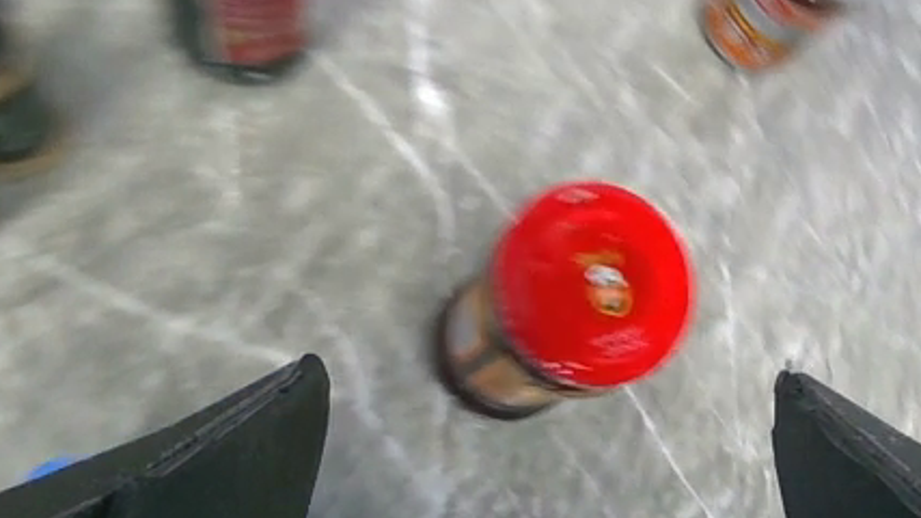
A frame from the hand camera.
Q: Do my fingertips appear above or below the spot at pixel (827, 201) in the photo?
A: below
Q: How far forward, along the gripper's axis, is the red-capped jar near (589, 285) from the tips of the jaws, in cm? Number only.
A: 8.5
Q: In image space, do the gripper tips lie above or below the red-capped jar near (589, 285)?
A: below
